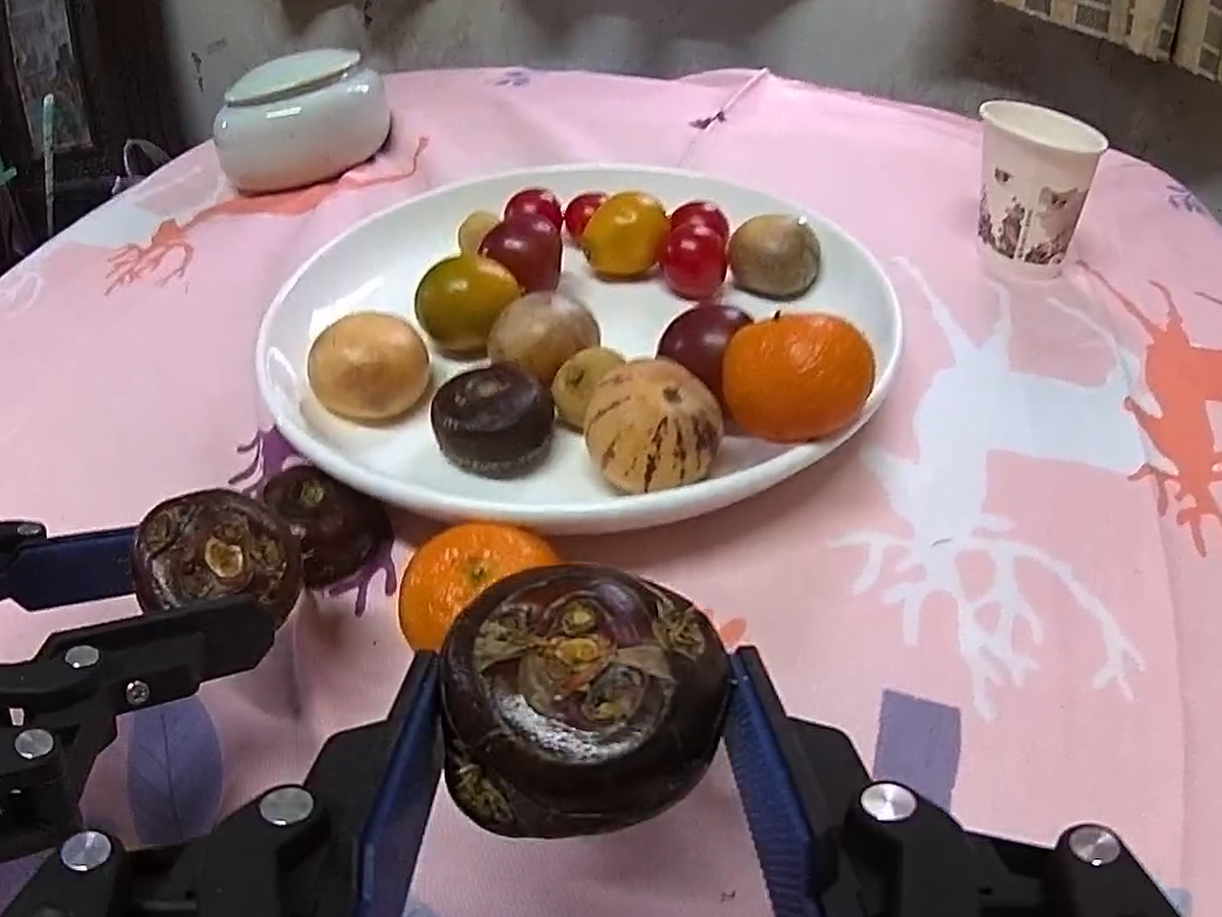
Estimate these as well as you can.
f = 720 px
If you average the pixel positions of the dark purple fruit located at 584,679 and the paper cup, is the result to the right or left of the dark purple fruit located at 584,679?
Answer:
right
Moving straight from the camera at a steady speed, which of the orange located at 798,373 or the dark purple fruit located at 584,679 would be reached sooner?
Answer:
the dark purple fruit
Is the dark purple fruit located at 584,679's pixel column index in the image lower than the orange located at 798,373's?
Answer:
yes
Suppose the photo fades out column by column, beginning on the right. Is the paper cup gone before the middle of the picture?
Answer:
yes
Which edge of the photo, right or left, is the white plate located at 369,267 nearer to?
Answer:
left
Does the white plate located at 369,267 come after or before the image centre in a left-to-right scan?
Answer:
before
